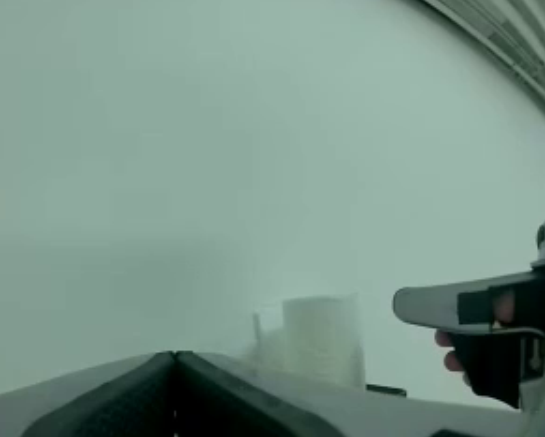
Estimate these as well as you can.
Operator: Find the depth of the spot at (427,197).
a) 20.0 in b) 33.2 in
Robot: a) 20.0 in
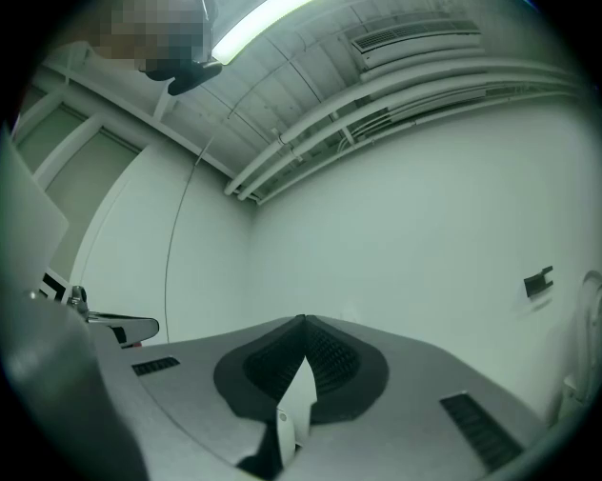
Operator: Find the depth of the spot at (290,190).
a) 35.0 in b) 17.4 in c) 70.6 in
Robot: c) 70.6 in
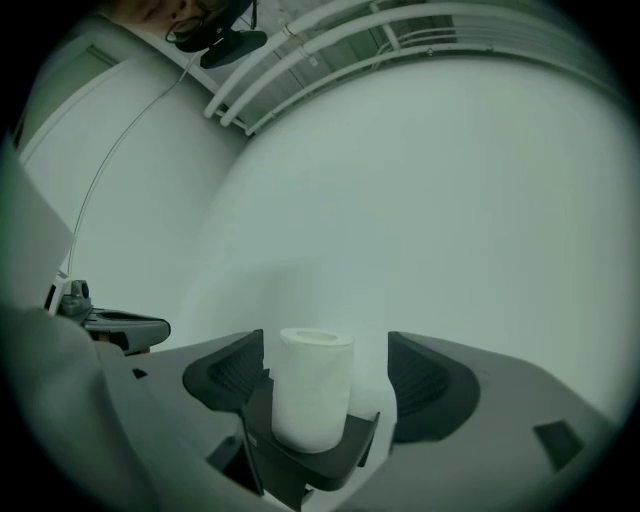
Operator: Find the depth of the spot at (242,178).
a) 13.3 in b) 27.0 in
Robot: b) 27.0 in
